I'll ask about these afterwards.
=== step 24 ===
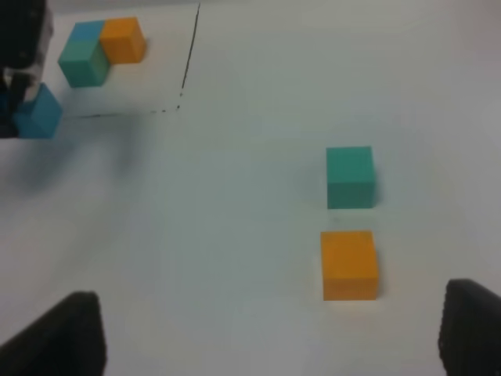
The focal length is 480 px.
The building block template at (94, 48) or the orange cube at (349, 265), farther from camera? the building block template
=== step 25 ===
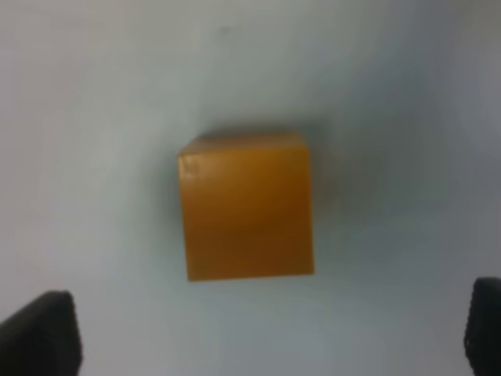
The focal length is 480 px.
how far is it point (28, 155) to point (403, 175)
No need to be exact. approximately 5 inches
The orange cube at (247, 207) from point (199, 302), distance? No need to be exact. approximately 2 inches
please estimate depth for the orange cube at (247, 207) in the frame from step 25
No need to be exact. approximately 6 inches
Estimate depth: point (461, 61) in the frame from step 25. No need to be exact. approximately 7 inches
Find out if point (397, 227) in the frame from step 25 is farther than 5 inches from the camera yes
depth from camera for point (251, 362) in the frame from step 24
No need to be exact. approximately 14 inches
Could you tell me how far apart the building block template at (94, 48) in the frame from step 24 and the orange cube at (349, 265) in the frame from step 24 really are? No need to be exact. approximately 15 inches
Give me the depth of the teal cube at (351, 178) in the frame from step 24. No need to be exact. approximately 15 inches
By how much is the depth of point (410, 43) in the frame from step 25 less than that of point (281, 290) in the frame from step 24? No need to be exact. 8 inches
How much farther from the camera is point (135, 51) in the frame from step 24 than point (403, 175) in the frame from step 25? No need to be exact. 15 inches
